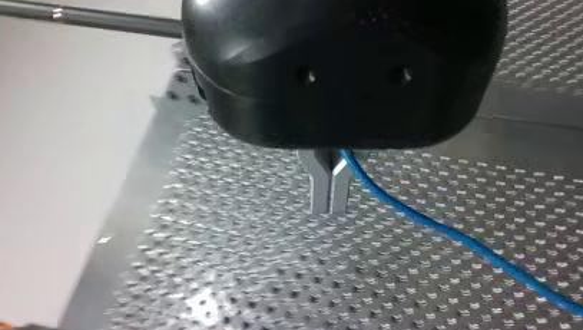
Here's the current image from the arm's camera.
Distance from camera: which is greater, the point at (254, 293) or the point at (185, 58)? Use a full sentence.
Between the point at (254, 293) and the point at (185, 58), the one lying at greater depth is the point at (185, 58).

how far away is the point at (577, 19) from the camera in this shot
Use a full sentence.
The distance between the lens and the point at (577, 19) is 22.8in.

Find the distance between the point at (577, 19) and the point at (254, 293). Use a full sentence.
The actual distance between the point at (577, 19) and the point at (254, 293) is close to 21.5in.

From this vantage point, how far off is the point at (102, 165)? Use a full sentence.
The point at (102, 165) appears at a camera distance of 22.3in.

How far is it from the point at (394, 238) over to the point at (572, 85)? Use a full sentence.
The segment joining the point at (394, 238) and the point at (572, 85) has a length of 11.8in.

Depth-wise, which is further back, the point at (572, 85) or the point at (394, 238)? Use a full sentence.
Comparing the point at (572, 85) with the point at (394, 238), the object at greater depth is the point at (572, 85).

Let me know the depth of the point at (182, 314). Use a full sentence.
The photo places the point at (182, 314) at a depth of 17.2in.

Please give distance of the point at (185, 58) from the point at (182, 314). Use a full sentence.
The estimated distance from the point at (182, 314) to the point at (185, 58) is 13.7in.

